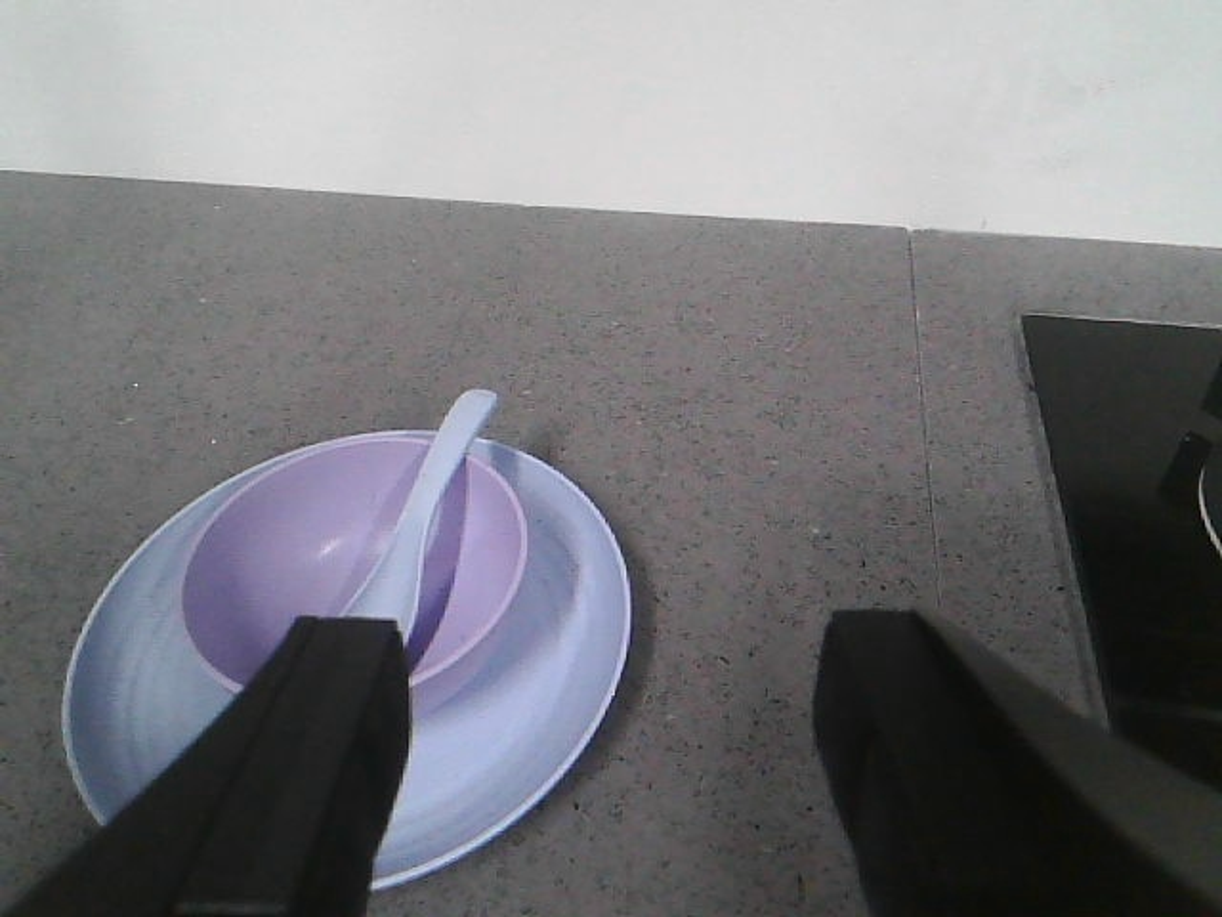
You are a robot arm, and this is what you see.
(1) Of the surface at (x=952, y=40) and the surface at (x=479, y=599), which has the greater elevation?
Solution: The surface at (x=952, y=40).
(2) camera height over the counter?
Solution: 34.2 centimetres.
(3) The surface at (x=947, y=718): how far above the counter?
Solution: 25.8 centimetres.
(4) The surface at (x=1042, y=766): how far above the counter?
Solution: 26.8 centimetres.
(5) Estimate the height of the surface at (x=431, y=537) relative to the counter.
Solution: 3.7 centimetres.
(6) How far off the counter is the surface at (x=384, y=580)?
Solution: 3.1 centimetres.
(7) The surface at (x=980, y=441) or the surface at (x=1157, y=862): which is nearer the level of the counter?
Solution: The surface at (x=980, y=441).
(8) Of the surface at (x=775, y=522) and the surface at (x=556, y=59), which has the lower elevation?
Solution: The surface at (x=775, y=522).
